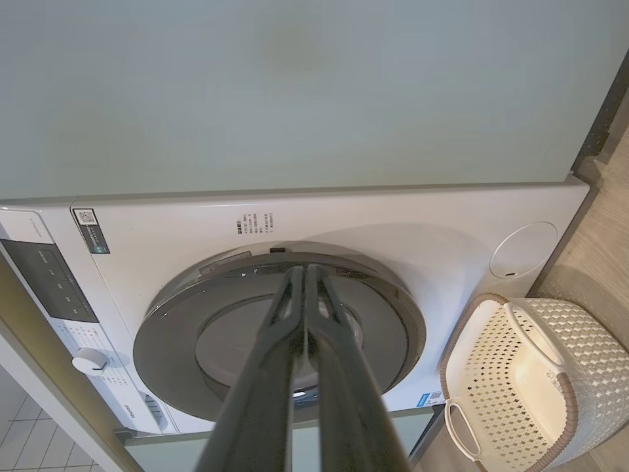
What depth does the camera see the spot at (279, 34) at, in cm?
28.0 centimeters
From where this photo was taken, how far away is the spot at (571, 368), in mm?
370 millimeters
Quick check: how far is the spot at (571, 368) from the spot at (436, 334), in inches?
9.2 inches
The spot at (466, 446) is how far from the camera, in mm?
553 millimeters
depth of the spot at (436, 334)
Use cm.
58.8 centimeters
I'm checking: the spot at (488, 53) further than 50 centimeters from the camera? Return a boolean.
false
